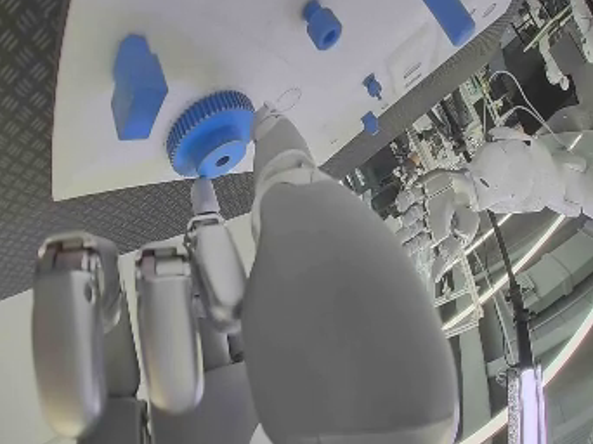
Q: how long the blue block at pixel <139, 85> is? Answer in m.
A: 0.031 m
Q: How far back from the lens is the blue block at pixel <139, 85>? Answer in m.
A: 0.059 m
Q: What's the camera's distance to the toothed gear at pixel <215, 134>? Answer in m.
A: 0.121 m
